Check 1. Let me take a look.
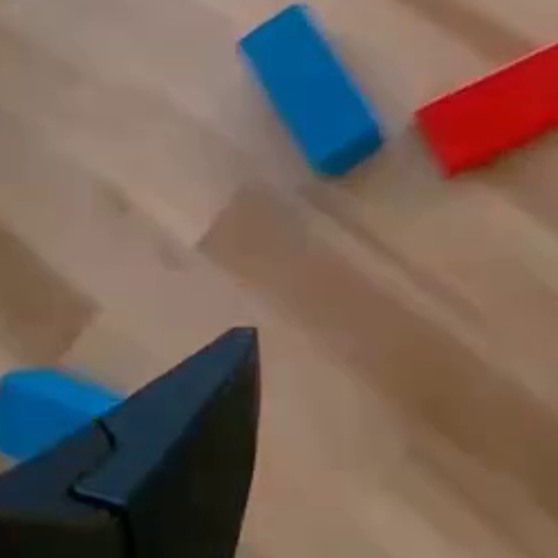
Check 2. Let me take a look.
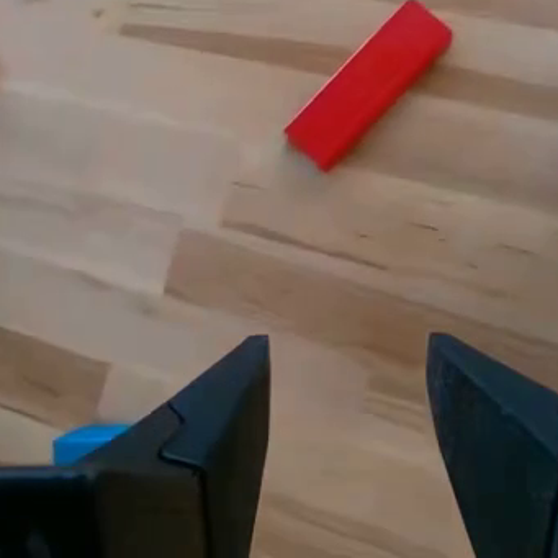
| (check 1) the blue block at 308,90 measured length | 6.6 centimeters. |
